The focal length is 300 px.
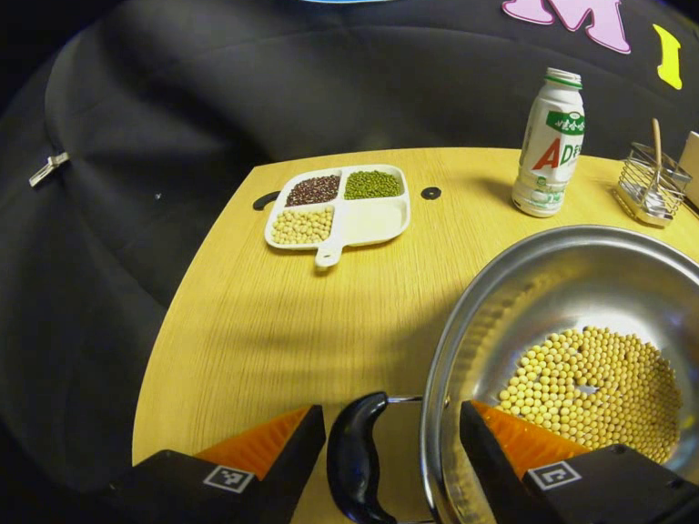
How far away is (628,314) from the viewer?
0.520 feet

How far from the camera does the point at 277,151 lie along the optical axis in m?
0.49

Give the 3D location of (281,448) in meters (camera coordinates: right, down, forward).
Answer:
(-0.031, 0.085, 0.094)

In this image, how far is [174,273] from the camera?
23.17 inches

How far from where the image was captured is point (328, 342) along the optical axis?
0.22 meters

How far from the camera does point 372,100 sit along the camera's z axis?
0.43m

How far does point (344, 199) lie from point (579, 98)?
293 millimetres

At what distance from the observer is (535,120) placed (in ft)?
0.72

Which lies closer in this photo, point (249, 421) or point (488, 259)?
point (249, 421)

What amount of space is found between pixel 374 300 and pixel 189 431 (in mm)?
201

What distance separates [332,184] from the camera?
0.37 metres

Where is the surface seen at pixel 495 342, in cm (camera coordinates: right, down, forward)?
(9.4, 6.0, 16.6)

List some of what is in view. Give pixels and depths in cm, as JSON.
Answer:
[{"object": "table", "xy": [277, 307], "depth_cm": 25.0}, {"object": "pot", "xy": [586, 371], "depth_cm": 14.8}]

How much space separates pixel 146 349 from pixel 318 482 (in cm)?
58.8

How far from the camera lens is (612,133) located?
1.240 ft

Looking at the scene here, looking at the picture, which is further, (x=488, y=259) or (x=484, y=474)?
(x=488, y=259)

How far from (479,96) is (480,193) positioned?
0.28 meters

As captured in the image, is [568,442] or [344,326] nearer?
[568,442]
